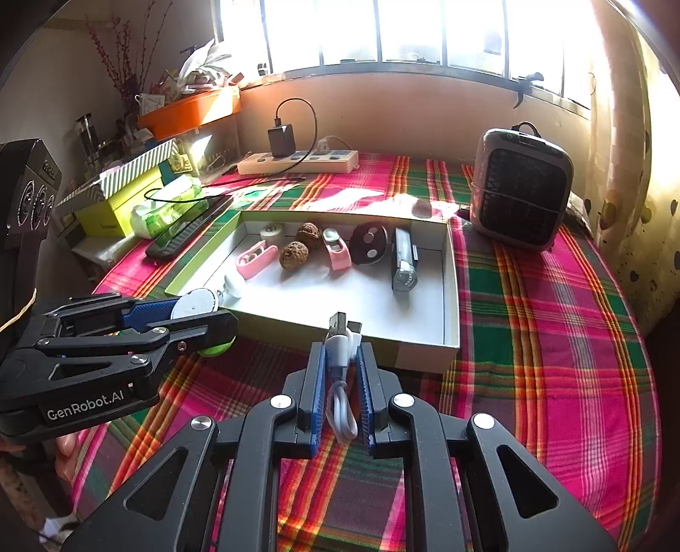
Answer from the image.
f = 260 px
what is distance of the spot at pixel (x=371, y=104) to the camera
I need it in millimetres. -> 478 mm
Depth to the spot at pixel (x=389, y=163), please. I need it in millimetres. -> 483 mm
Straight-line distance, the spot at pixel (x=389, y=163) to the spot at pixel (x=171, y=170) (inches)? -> 22.0 in
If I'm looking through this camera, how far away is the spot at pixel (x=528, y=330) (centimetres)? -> 18.3 cm
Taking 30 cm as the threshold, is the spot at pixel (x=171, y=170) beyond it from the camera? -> Yes
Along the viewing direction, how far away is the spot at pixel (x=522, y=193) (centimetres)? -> 21.6 cm
